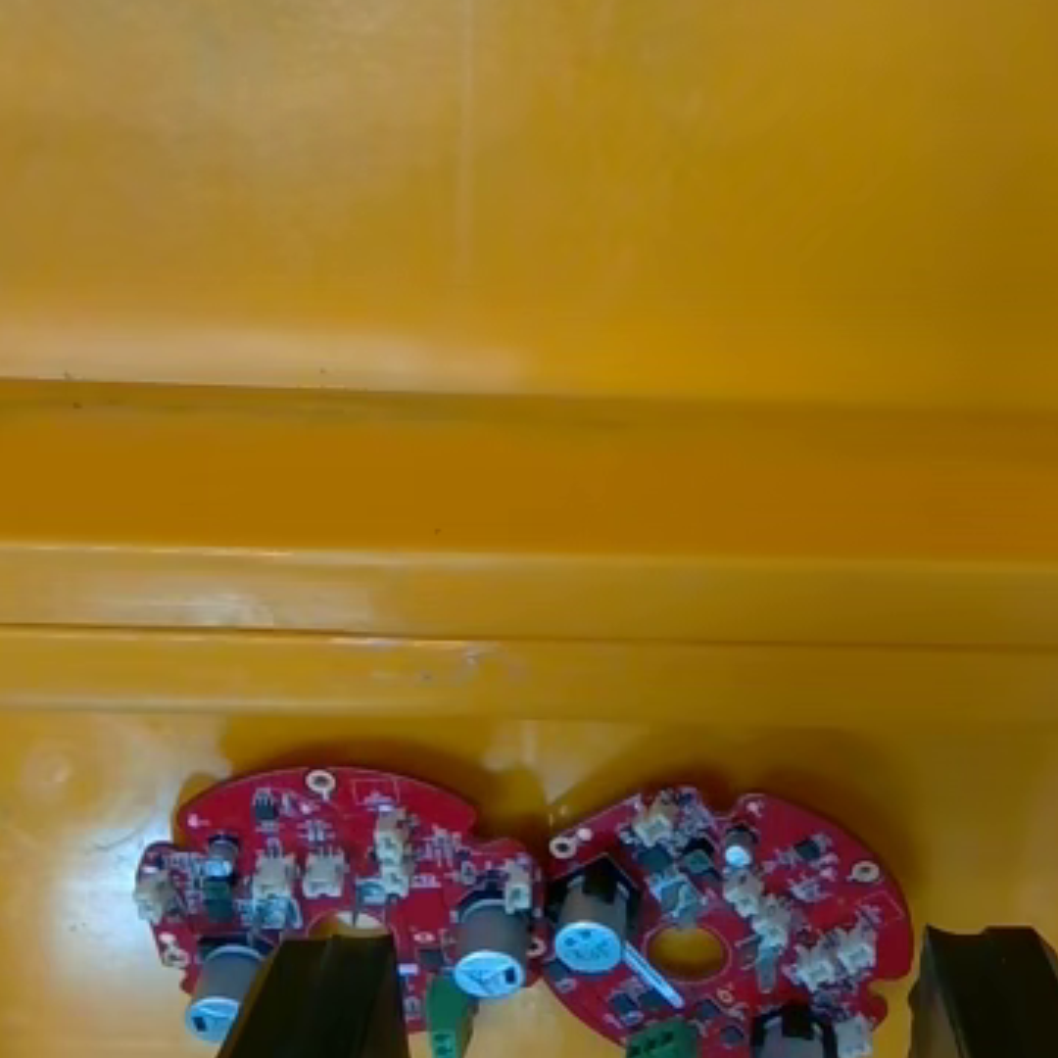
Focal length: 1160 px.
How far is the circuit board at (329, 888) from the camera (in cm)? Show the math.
Physical size ~ 9.1 cm
Endpoints: (143, 856), (543, 926)
Size in pixels = sqrt((543 - 143)**2 + (926 - 856)**2) = 406 px
Depth = focal length * physical size / size in pixels = 1160 * 9.1 / 406 = 26.0 cm
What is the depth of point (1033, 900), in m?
0.28
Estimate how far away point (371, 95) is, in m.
0.22
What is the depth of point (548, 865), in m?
0.27
